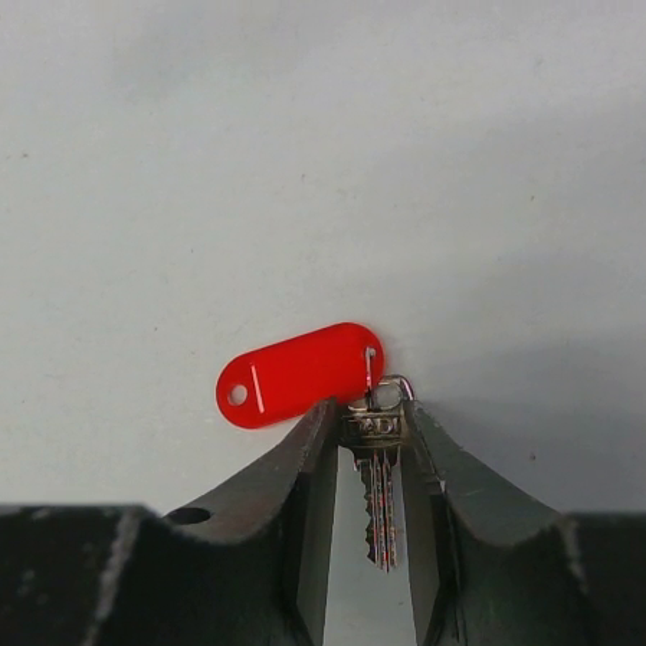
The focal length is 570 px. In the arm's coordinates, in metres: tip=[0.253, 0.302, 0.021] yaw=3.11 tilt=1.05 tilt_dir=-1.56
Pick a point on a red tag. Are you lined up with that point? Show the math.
Red tag: pixel (271, 384)
Where the gripper would land if it went straight down: (368, 413)
Error right in the image ≈ -0.027 m
Error up in the image ≈ 0.008 m
Image right, in the arm's axes = (cos(yaw), sin(yaw)) = (cos(3.11), sin(3.11)) = (-1.000, 0.032)
Image up, in the arm's axes = (-sin(yaw), cos(yaw)) = (-0.032, -1.000)
Move = error right × image right + error up × image up = -0.027 × (-1.000, 0.032) + 0.008 × (-0.032, -1.000) = (0.027, -0.009) m
New position = tip + move = (0.253, 0.302) + (0.027, -0.009) = (0.280, 0.293) m
Distance to move = √(0.027² + (-0.009)²) = 0.028 m
Lined up (within 0.02 m)? 0.028 ≥ 0.02, so no
